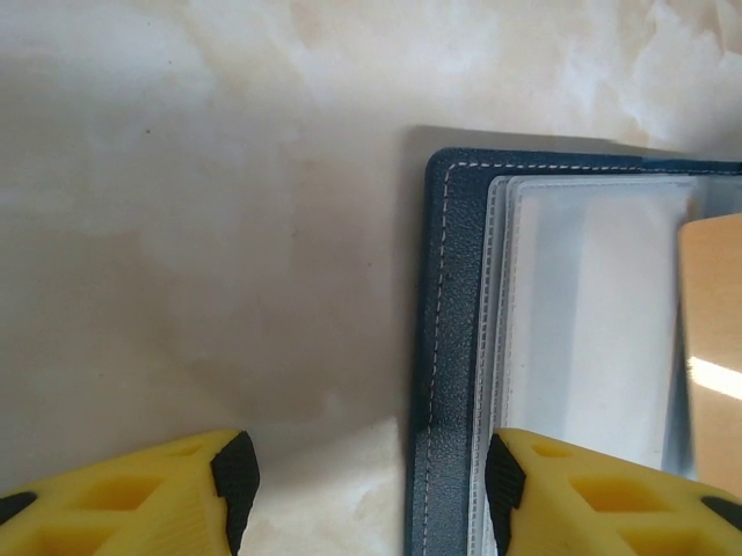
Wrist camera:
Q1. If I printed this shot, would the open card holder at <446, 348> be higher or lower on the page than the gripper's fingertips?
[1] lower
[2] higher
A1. 2

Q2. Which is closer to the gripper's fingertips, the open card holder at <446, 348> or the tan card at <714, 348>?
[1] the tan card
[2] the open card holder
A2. 2

